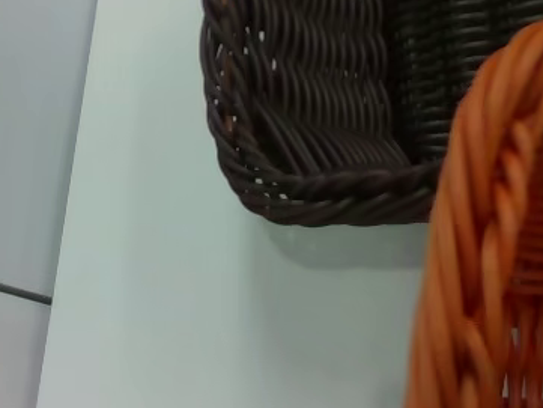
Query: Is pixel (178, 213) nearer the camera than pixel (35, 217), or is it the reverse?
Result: Pixel (178, 213).
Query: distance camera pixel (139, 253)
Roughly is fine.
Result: 0.45m.
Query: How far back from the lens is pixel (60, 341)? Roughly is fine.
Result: 0.46m.
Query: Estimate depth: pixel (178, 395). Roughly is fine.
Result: 0.41m.
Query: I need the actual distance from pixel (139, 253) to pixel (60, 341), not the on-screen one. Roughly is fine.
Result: 0.06m.
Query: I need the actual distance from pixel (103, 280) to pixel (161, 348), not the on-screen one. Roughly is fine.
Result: 0.06m.
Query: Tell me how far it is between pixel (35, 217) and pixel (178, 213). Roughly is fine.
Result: 0.11m.
